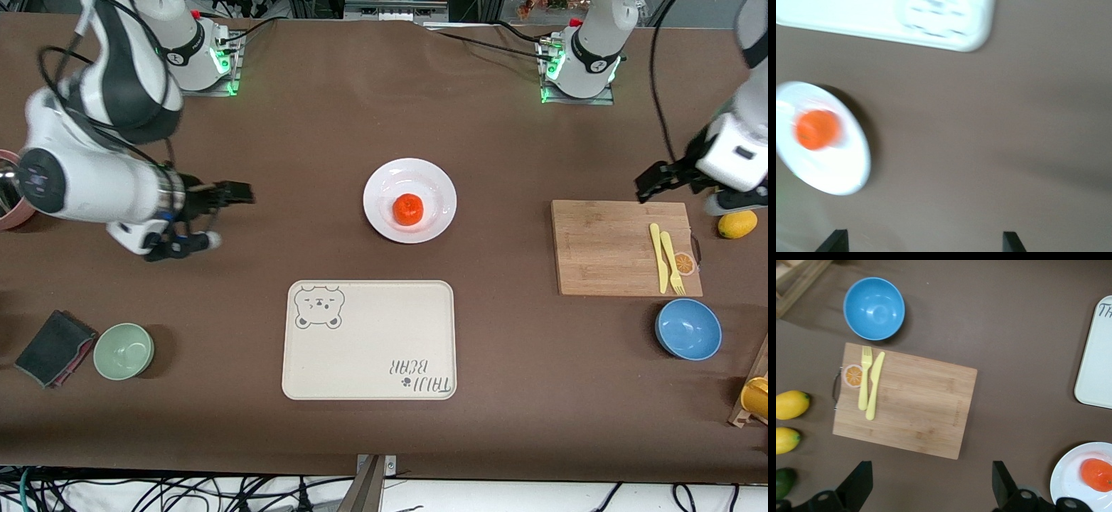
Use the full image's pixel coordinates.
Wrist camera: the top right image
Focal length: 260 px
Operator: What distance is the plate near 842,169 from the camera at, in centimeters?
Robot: 51.2 centimeters from the camera.
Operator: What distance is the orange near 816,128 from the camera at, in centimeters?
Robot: 43.3 centimeters from the camera.
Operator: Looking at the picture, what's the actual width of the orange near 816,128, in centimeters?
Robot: Approximately 7.8 centimeters.
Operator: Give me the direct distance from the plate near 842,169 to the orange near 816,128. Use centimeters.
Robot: Looks like 11.1 centimeters.
